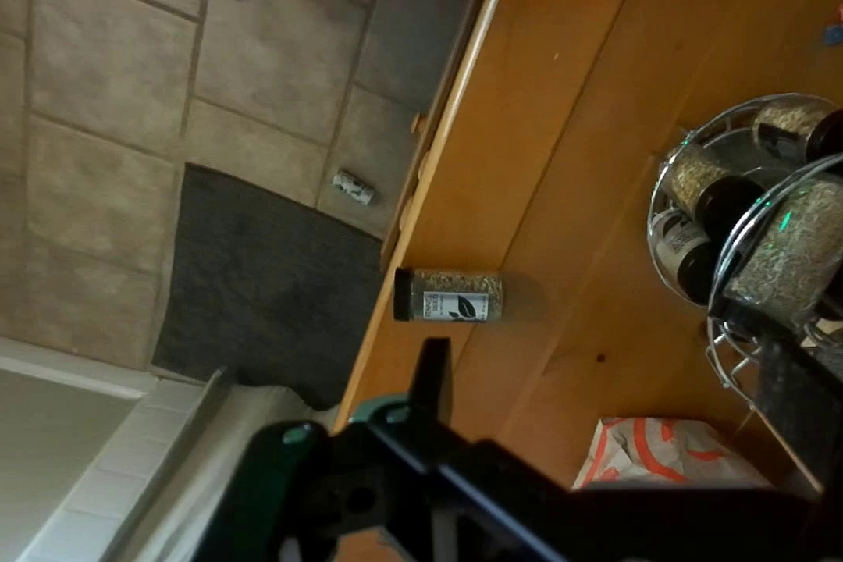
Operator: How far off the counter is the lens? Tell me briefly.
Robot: It's 44.3 cm up.
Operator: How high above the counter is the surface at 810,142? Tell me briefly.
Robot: It's 8.8 cm up.
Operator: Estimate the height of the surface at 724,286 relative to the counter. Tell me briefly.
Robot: Its height is 17.6 cm.
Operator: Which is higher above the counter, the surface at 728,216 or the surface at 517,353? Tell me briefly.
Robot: The surface at 728,216 is higher.
